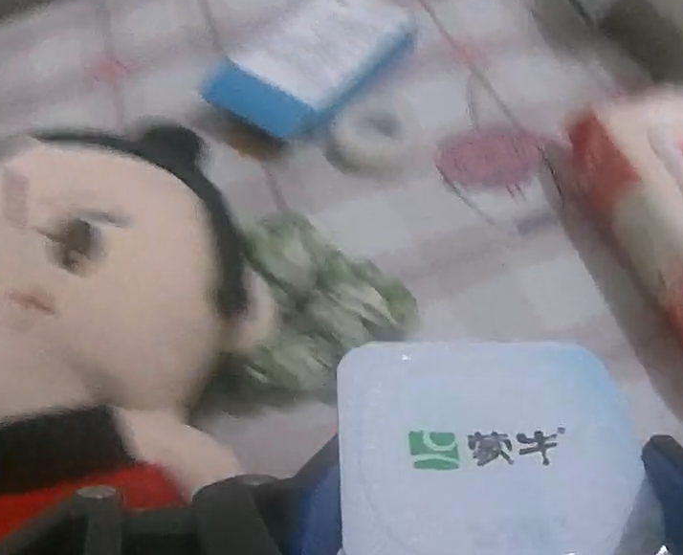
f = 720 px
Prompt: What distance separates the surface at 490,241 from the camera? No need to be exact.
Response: Estimated at 36cm.

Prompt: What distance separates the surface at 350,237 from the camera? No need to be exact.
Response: Estimated at 36cm.

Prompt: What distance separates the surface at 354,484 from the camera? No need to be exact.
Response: Estimated at 12cm.

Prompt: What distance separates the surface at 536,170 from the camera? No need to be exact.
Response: Estimated at 38cm.

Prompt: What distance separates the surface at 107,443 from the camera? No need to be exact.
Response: Estimated at 22cm.

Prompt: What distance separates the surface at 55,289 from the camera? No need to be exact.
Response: Estimated at 22cm.

